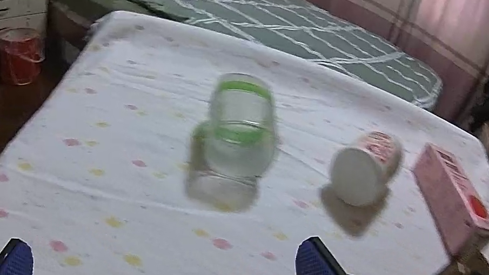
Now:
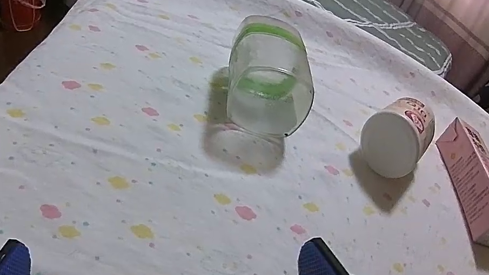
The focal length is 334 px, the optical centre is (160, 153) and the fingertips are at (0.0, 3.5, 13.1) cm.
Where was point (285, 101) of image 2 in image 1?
[255, 148]
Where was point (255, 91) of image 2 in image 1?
[231, 140]
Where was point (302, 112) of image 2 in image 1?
[270, 157]
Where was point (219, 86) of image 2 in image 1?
[199, 138]
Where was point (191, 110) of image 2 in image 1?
[174, 160]
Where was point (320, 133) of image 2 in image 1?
[291, 172]
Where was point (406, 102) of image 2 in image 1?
[371, 137]
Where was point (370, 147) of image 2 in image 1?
[337, 180]
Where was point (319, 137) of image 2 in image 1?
[290, 176]
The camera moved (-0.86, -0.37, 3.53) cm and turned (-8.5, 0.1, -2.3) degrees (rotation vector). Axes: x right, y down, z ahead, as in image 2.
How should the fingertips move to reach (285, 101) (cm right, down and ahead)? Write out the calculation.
Same point in image 1: (255, 148)
Lens distortion: too large to triangulate
Depth by eye ≈ 18.7 cm
Right of the camera ≈ 7.4 cm
Down from the camera ≈ -3.0 cm
Offset = (right, down, depth) − fingertips = (7.4, -3.0, 18.7) − (0.0, 3.5, 13.1) = (7.4, -6.5, 5.6) cm
Between the fingers? no
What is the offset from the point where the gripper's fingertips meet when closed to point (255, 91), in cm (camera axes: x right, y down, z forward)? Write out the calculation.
Same point in image 1: (231, 140)
Lens distortion: too large to triangulate
Depth by eye ≈ 18.4 cm
Right of the camera ≈ 5.5 cm
Down from the camera ≈ -3.5 cm
Offset = (right, down, depth) − fingertips = (5.5, -3.5, 18.4) − (0.0, 3.5, 13.1) = (5.5, -7.0, 5.3) cm
Between the fingers? no
